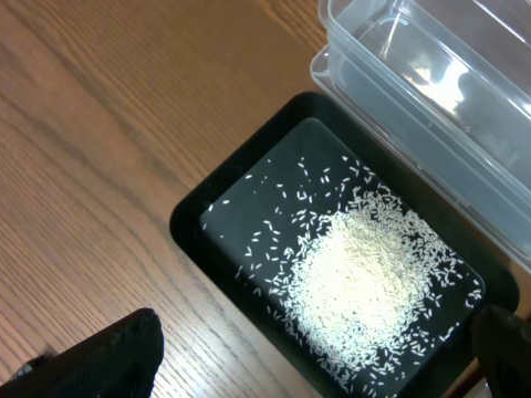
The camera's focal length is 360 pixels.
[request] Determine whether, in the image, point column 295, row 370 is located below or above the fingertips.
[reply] In the image, point column 295, row 370 is below the fingertips.
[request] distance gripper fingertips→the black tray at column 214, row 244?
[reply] Close to 26.0 cm.
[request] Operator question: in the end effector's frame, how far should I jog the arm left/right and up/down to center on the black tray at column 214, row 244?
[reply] Move the gripper 9.5 cm to the left and 11.4 cm down.
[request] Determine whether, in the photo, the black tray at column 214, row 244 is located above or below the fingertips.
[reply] The black tray at column 214, row 244 appears above the fingertips in the photo.
